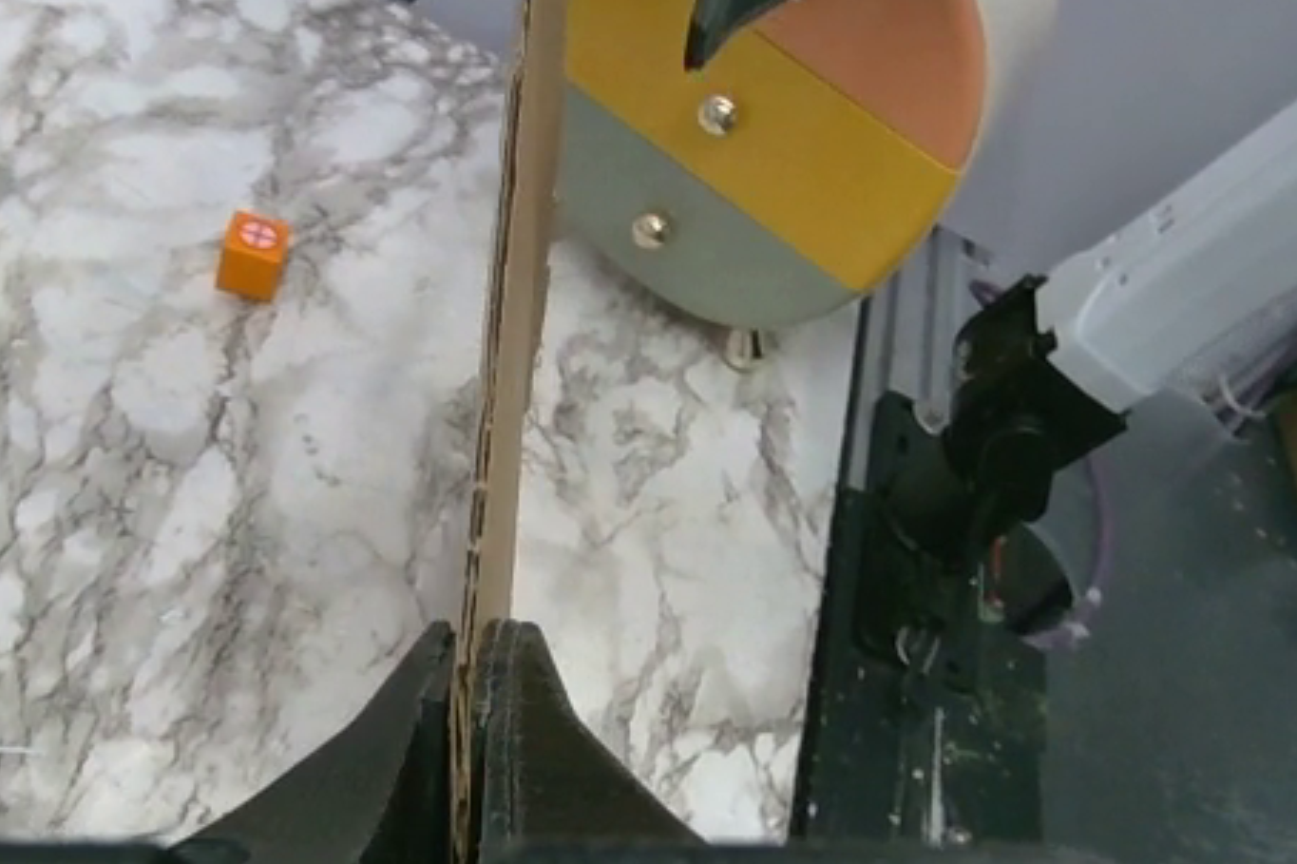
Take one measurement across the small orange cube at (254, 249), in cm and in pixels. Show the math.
Actual span ~ 3.9 cm
Opposite edges: (242, 294), (264, 217)
Apparent span = sqrt((264 - 242)**2 + (294 - 217)**2) = 80 px
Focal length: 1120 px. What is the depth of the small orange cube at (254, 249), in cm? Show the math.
Depth = focal length * actual span / apparent span = 1120 * 3.9 / 80 = 54.6 cm
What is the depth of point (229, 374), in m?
0.53
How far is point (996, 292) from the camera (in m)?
0.81
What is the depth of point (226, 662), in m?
0.44
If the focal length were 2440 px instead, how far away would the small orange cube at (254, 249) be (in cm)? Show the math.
Depth = focal length * actual span / apparent span = 2440 * 3.9 / 80 = 119.0 cm
